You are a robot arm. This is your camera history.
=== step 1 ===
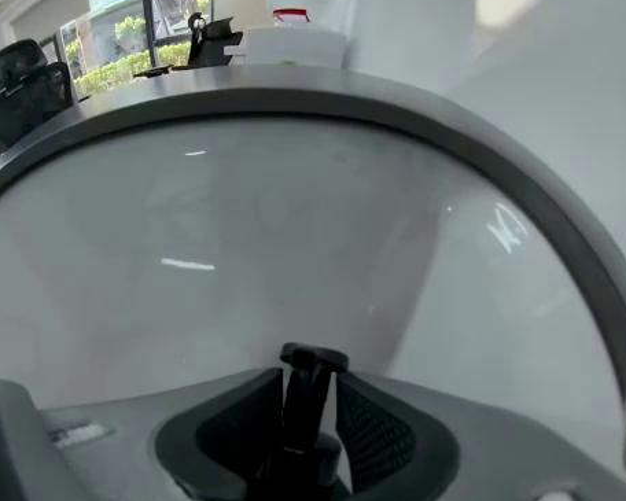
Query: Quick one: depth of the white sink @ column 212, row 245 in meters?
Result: 0.085
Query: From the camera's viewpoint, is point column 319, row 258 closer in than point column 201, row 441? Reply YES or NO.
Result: NO
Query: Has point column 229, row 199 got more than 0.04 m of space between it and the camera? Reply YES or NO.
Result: YES
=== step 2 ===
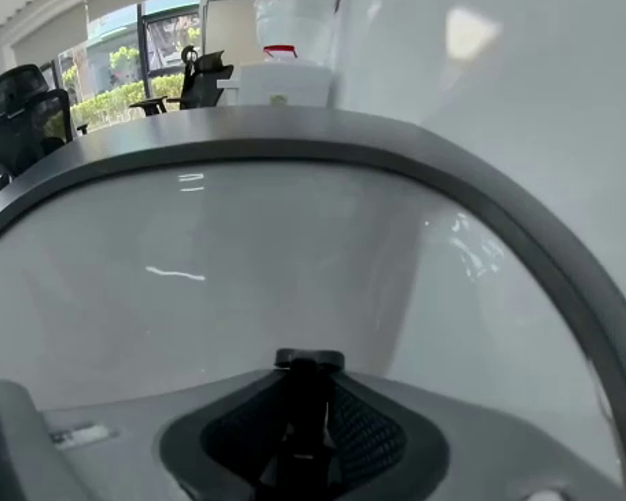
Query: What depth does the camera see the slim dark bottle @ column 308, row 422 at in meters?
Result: 0.090
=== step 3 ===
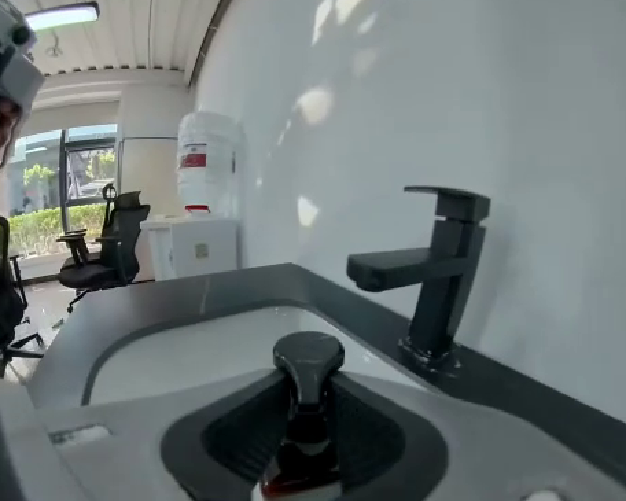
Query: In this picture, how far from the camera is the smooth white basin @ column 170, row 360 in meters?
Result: 0.221
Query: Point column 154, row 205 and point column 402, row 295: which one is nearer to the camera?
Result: point column 402, row 295
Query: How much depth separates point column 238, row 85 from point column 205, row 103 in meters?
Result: 0.791
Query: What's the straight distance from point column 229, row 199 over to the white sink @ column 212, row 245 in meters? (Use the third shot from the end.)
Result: 0.021
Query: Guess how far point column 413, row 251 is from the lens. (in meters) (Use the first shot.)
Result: 0.088
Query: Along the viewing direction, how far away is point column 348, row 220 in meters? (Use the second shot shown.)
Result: 0.114
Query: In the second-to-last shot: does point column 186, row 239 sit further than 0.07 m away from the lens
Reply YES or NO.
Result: YES
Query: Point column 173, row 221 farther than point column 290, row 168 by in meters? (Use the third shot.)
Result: 0.220
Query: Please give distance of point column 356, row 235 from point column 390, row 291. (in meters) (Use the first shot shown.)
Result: 0.030
